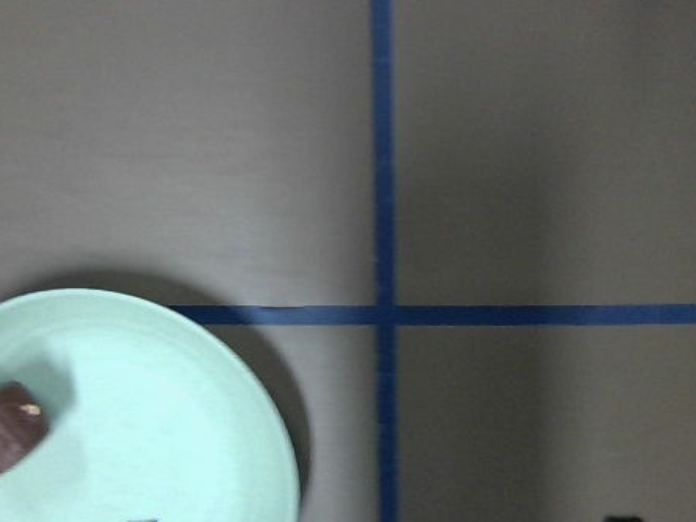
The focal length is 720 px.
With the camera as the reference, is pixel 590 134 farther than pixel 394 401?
No

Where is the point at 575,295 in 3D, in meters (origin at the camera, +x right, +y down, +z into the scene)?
(0.111, 0.017, 0.357)

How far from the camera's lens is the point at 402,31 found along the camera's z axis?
0.335m

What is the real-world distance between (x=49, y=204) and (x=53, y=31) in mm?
83

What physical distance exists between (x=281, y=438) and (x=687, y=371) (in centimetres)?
20.4

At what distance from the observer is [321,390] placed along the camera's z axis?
36.9 cm

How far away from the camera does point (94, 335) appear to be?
1.190 feet

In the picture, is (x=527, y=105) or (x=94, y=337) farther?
(x=94, y=337)

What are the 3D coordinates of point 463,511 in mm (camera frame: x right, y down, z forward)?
(61, 132, 380)

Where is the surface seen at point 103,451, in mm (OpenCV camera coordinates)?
(-129, 101, 375)

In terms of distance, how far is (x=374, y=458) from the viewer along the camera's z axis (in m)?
0.375

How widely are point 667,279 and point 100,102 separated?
0.287 m

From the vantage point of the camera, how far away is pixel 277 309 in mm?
361

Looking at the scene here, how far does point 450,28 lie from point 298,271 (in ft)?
0.443

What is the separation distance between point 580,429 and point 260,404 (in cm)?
16.3

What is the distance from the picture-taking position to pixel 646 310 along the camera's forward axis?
0.357 meters

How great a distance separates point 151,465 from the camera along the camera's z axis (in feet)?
1.234

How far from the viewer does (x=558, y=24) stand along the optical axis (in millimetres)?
333

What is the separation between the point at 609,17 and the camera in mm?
332

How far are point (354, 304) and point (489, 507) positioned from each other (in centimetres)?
13.0
